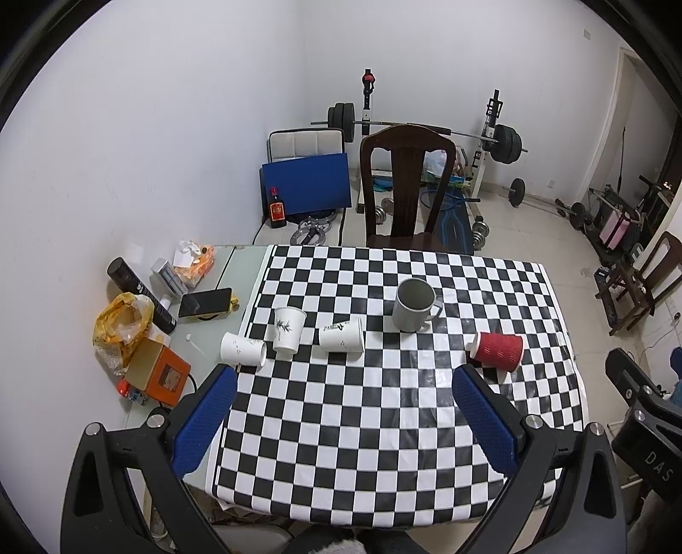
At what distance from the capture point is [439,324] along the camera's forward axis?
0.600 m

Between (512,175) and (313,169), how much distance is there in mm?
2161

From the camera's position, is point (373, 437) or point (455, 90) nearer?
point (373, 437)

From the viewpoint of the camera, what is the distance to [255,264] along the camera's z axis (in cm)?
74.2

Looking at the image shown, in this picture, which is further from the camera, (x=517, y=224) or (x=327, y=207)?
(x=517, y=224)

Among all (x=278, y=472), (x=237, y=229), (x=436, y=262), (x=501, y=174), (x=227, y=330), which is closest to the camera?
(x=278, y=472)

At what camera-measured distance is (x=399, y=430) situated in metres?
0.459

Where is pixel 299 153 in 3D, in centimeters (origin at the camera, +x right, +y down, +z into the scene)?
(-23.4, -72.5, 125.9)

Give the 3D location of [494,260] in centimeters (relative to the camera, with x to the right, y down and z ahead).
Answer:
(47.5, -8.9, 72.1)

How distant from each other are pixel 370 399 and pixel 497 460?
1.533 feet

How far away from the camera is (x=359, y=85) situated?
5.464ft

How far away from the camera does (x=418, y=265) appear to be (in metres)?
0.715

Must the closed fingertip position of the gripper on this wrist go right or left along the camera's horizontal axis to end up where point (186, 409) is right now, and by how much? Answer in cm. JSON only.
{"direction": "left", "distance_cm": 5.7}

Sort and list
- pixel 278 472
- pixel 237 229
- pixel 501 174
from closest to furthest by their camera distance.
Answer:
pixel 278 472 → pixel 237 229 → pixel 501 174

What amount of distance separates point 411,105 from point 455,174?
2.312ft

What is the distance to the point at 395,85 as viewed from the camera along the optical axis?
64.38 inches

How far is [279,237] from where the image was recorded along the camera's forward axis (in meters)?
1.266

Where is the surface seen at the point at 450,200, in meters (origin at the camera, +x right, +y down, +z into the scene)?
(0.839, -0.686, 1.842)

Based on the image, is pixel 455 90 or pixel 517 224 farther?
pixel 517 224

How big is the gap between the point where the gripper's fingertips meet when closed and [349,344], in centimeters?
40.3

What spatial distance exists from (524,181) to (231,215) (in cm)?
276.2

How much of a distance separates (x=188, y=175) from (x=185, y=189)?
48 mm

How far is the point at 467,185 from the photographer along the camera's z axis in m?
1.993

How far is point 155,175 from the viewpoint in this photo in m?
0.524

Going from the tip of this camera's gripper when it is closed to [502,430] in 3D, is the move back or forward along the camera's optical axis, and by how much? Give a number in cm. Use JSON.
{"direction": "back", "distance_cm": 6.3}

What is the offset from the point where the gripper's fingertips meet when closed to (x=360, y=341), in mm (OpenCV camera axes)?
(37, 72, 387)

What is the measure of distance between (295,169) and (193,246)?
0.739 meters
